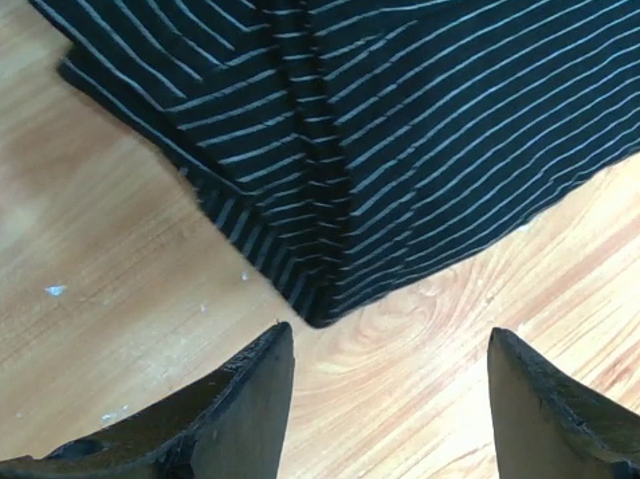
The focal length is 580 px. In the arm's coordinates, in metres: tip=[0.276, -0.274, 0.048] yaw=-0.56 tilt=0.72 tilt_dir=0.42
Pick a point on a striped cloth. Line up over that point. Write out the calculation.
Striped cloth: at (383, 93)
Spot straight below the gripper: (342, 298)
Error right in the image ≈ 0.007 m
Error up in the image ≈ 0.061 m
Image right, in the arm's axes = (cos(yaw), sin(yaw)) = (cos(-0.56), sin(-0.56)) = (0.847, -0.531)
Image up, in the arm's axes = (-sin(yaw), cos(yaw)) = (0.531, 0.847)
Move = error right × image right + error up × image up = 0.007 × (0.847, -0.531) + 0.061 × (0.531, 0.847) = (0.038, 0.048) m
Goal = tip + move = (0.276, -0.274) + (0.038, 0.048) = (0.314, -0.226) m
Distance to move = √(0.038² + 0.048²) = 0.061 m
Lined up to begin with (within 0.02 m)? 0.061 ≥ 0.02, so no
